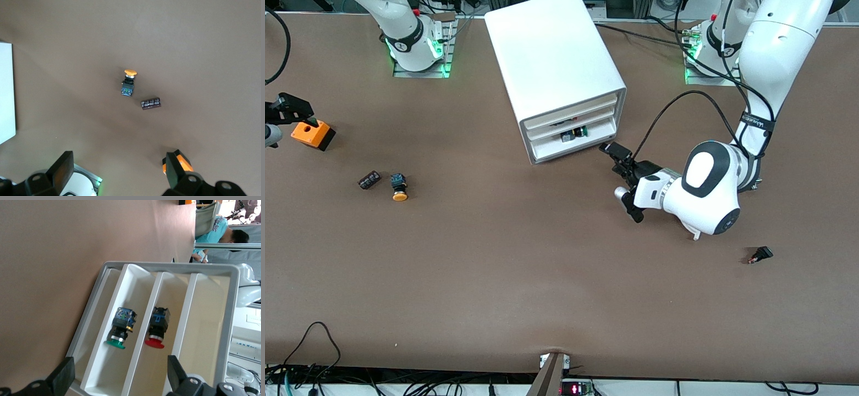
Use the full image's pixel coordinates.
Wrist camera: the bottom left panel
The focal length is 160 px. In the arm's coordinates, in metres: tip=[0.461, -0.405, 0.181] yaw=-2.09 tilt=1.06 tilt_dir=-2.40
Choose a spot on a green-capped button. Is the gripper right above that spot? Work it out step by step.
Green-capped button: pixel (121, 330)
Going straight down, the gripper lands at: (25, 319)
Offset right in the image ~ 0.113 m
Offset up in the image ~ -0.047 m
Image right, in the arm's axes = (cos(yaw), sin(yaw)) = (cos(-2.09), sin(-2.09)) = (-0.496, -0.868)
Image up, in the arm's axes = (-sin(yaw), cos(yaw)) = (0.868, -0.496)
Move = offset right * image right + offset up * image up = 0.113 * (-0.496, -0.868) + (-0.047) * (0.868, -0.496) = (-0.097, -0.075) m
Goal = tip + move = (0.461, -0.405) + (-0.097, -0.075) = (0.364, -0.480) m
Distance to move = sqrt((-0.097)**2 + (-0.075)**2) = 0.123 m
Lined up (within 0.02 m)? 0.123 >= 0.02, so no
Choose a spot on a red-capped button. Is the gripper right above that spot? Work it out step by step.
Red-capped button: pixel (156, 328)
Going straight down, the gripper lands at: (25, 319)
Offset right in the image ~ 0.148 m
Offset up in the image ~ -0.045 m
Image right, in the arm's axes = (cos(yaw), sin(yaw)) = (cos(-2.09), sin(-2.09)) = (-0.496, -0.868)
Image up, in the arm's axes = (-sin(yaw), cos(yaw)) = (0.868, -0.496)
Move = offset right * image right + offset up * image up = 0.148 * (-0.496, -0.868) + (-0.045) * (0.868, -0.496) = (-0.112, -0.106) m
Goal = tip + move = (0.461, -0.405) + (-0.112, -0.106) = (0.349, -0.511) m
Distance to move = sqrt((-0.112)**2 + (-0.106)**2) = 0.154 m
Lined up (within 0.02 m)? 0.154 >= 0.02, so no
